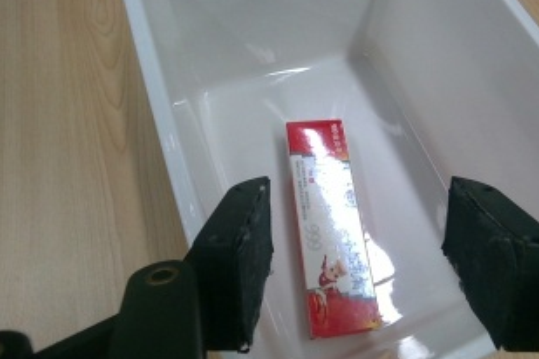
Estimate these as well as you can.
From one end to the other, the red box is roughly 14.2 cm.
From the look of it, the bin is 14.5 cm from the camera.
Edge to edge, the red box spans 3.9 cm.
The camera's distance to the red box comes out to 24.0 cm.
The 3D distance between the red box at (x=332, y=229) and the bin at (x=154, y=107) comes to 13.1 cm.
